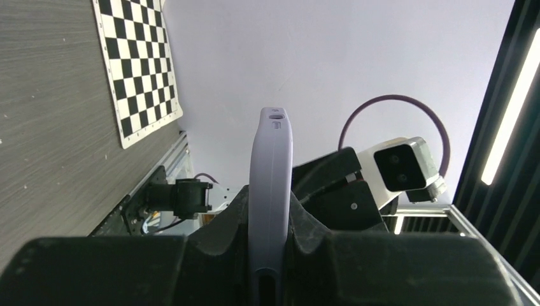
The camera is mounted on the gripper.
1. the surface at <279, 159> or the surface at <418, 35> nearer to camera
The surface at <279, 159> is closest.
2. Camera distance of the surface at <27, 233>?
The camera is 33.5cm from the surface at <27, 233>.
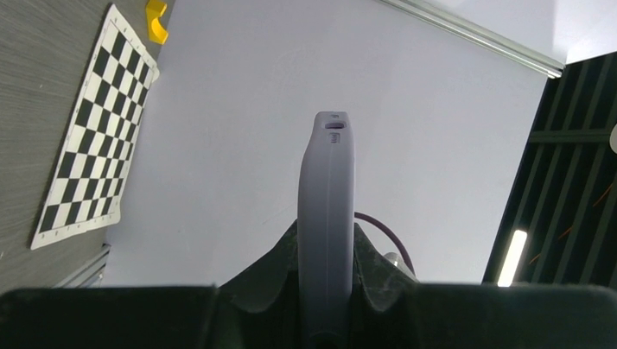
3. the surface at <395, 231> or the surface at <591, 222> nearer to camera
The surface at <395, 231> is closest.
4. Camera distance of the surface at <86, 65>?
The camera is 49.4cm from the surface at <86, 65>.
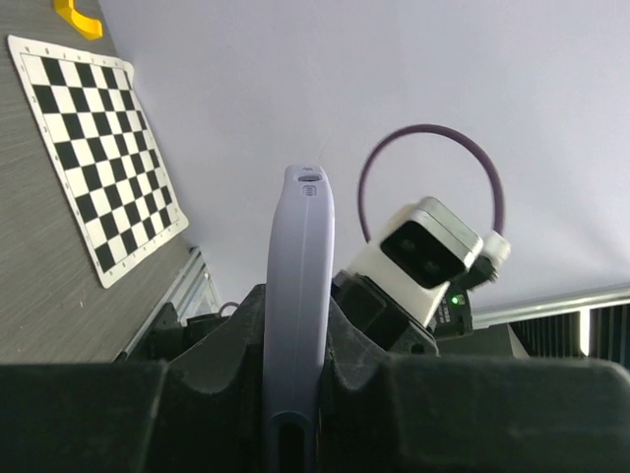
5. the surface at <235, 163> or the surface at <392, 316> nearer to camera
The surface at <392, 316> is closest.
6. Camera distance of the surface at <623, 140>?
The camera is 82.7cm from the surface at <623, 140>.
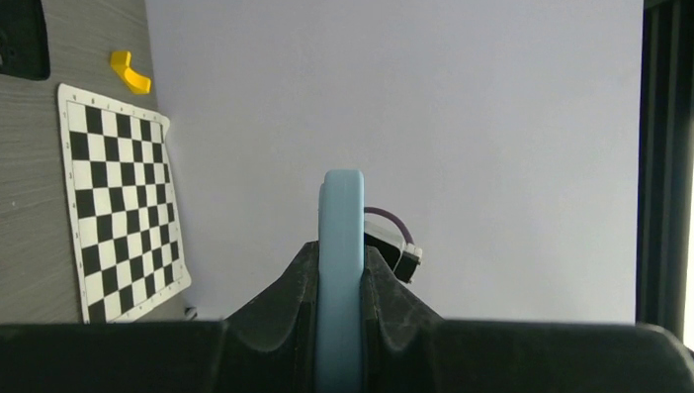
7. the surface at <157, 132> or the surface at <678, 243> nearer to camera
The surface at <157, 132> is closest.
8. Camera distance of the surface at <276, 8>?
The camera is 79.8cm from the surface at <276, 8>.
